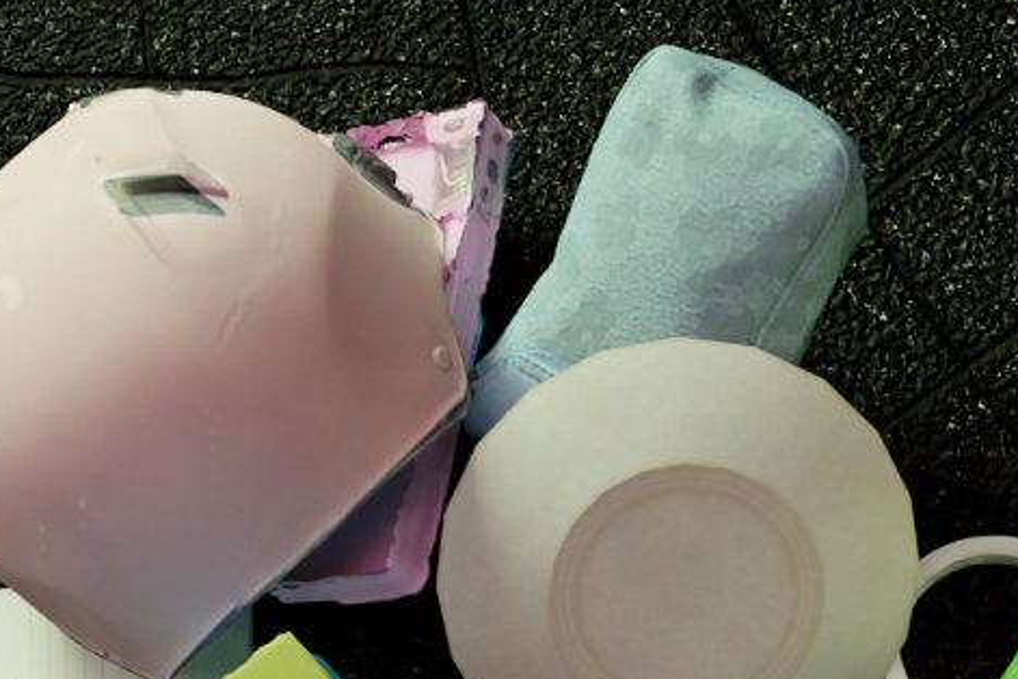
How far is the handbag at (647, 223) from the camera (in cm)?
81.5
